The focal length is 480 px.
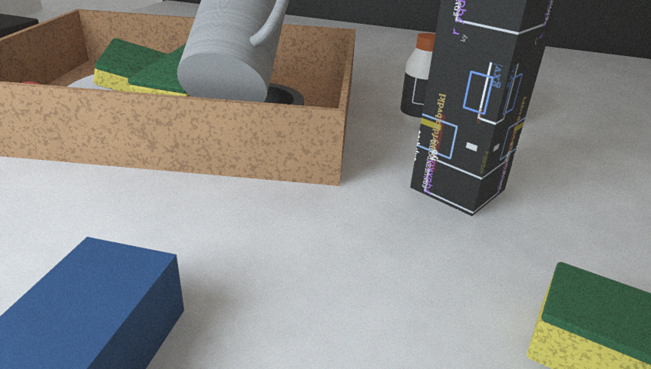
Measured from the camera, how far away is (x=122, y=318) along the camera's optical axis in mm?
244

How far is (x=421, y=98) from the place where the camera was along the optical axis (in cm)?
55.6

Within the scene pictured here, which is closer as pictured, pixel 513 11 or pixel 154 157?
pixel 513 11

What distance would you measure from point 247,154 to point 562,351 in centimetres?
29.5

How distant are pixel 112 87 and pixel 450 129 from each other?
37.4cm

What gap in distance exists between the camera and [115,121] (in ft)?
1.443

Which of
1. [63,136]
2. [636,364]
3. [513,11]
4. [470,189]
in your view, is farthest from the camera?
[63,136]

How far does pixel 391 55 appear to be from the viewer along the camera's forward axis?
0.835m

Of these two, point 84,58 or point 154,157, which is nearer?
point 154,157

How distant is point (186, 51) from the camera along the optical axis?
410 mm

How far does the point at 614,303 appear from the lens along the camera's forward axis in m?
0.283

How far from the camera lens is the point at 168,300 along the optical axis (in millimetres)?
288

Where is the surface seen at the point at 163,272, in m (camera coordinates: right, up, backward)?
(-0.092, -0.050, -0.276)

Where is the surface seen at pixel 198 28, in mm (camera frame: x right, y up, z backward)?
(-109, 133, -415)

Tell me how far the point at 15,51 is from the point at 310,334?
1.670 feet

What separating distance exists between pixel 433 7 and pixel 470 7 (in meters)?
0.663

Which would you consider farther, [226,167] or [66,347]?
[226,167]

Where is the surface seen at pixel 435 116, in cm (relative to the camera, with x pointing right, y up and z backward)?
(9.4, 5.8, -41.1)

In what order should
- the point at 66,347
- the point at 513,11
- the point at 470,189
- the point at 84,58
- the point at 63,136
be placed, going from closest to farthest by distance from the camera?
1. the point at 66,347
2. the point at 513,11
3. the point at 470,189
4. the point at 63,136
5. the point at 84,58

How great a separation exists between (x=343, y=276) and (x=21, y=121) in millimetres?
335

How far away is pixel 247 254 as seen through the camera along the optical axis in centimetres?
36.3

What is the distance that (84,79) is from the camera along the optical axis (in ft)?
1.980

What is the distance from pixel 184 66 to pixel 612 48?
0.846m
